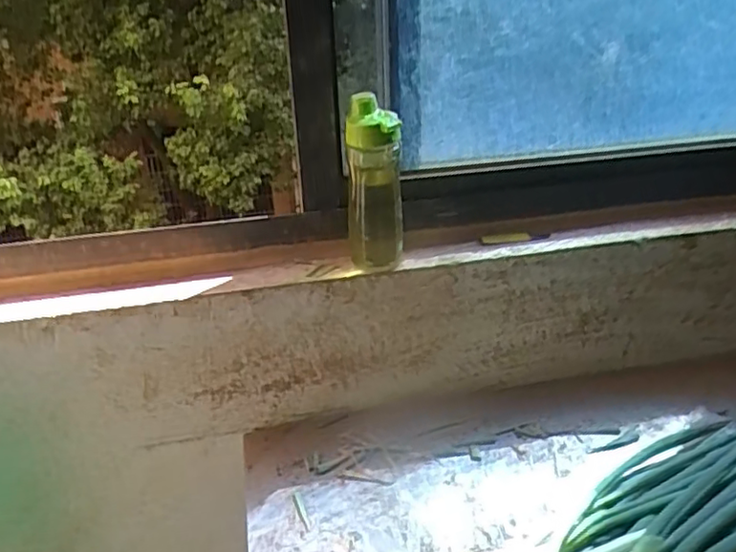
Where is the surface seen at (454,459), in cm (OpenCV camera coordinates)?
(11.4, 24.3, 82.5)

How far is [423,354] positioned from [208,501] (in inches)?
15.74

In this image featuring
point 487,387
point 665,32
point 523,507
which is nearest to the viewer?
point 523,507

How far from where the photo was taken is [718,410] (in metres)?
0.894

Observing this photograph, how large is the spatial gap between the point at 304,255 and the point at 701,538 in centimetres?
56.9

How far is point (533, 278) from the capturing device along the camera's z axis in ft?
2.869

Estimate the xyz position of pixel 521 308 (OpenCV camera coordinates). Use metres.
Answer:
(0.221, 0.047, 0.898)

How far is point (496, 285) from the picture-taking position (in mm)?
870

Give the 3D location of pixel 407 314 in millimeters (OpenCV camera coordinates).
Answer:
(56, 54, 874)

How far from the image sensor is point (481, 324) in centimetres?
89.9

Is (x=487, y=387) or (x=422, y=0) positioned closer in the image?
(x=422, y=0)

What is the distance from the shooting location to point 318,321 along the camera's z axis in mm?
847

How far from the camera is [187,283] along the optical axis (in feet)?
2.699

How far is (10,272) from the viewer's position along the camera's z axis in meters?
0.815

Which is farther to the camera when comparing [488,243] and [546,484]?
[488,243]

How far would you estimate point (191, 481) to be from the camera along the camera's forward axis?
93.4 centimetres

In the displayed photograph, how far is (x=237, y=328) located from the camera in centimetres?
82.8

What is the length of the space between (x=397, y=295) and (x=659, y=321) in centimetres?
41.5

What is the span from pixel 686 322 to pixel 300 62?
0.694 metres

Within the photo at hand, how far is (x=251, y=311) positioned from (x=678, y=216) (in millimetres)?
628

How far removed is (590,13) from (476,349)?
47.8 centimetres

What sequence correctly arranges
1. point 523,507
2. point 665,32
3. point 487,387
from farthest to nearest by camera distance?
point 487,387
point 665,32
point 523,507

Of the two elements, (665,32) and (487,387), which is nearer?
(665,32)
